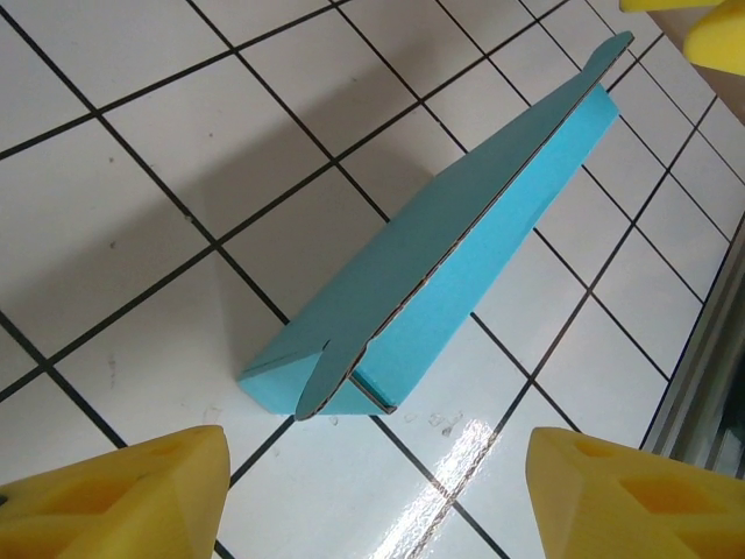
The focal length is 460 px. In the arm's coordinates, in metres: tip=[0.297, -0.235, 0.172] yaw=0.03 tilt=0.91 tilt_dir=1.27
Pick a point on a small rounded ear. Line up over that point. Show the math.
Small rounded ear: at (324, 375)
Where the gripper would land: (249, 459)
Gap right in the picture ≈ -0.003 m
Gap up in the picture ≈ 0.019 m
Picture right, in the arm's axes = (cos(yaw), sin(yaw)) = (cos(0.03), sin(0.03)) = (1.000, 0.030)
Picture up, in the arm's axes = (-sin(yaw), cos(yaw)) = (-0.030, 1.000)
Move = gap right · picture right + gap up · picture up = -0.003 · (1.000, 0.030) + 0.019 · (-0.030, 1.000) = (-0.004, 0.019) m
Target = tip + move = (0.297, -0.235) + (-0.004, 0.019) = (0.293, -0.216) m
Length of the move = √((-0.004)² + 0.019²) = 0.019 m
Lined up before moving (within 0.02 m)? 0.019 < 0.02, so yes
